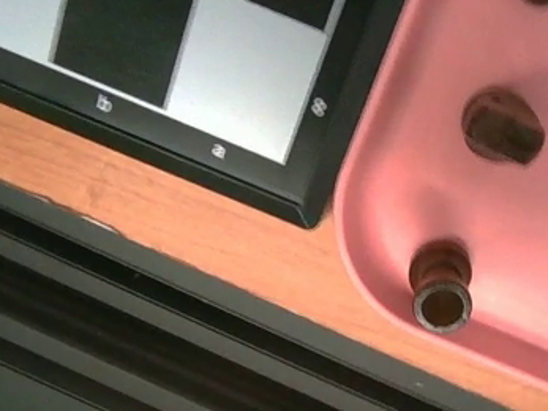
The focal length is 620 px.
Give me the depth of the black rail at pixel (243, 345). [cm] 20.8 cm
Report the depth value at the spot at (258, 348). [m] 0.207 m
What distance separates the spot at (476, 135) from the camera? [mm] 124 mm
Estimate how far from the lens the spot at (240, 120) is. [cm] 15.8 cm
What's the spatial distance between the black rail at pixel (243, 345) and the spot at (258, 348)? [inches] 0.2 in
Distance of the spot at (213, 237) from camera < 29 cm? yes
